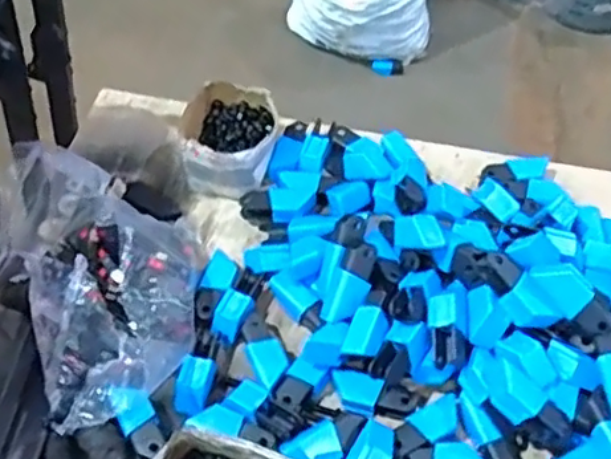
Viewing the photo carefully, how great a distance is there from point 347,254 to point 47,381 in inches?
12.57

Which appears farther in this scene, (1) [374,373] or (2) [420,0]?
(2) [420,0]

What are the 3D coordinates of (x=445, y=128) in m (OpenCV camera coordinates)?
(0.369, -0.267, 1.995)

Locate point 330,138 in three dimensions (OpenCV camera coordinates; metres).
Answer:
(0.031, -0.112, 0.930)

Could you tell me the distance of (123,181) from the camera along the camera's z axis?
908mm

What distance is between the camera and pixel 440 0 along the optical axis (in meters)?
2.532

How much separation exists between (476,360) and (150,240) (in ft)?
1.164

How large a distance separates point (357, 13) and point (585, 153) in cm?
71.2

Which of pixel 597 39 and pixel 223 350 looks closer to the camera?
pixel 223 350

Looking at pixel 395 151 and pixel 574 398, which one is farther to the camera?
pixel 395 151

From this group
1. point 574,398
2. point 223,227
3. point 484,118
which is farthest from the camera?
point 484,118

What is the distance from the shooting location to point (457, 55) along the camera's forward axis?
2.362 metres

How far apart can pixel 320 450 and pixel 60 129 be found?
53.0 centimetres

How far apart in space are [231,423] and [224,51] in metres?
1.777

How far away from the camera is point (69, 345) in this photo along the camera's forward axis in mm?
717

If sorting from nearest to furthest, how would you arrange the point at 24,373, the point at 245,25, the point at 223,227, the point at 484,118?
the point at 24,373
the point at 223,227
the point at 484,118
the point at 245,25

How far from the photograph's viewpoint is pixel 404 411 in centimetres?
72.0

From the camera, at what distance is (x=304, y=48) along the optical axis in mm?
2293

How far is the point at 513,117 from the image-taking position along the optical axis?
208.5 cm

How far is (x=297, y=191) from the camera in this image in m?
0.880

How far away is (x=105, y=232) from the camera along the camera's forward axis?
80.4 cm

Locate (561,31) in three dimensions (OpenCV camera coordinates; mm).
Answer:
(828, -642, 2468)

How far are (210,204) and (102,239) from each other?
0.482 ft
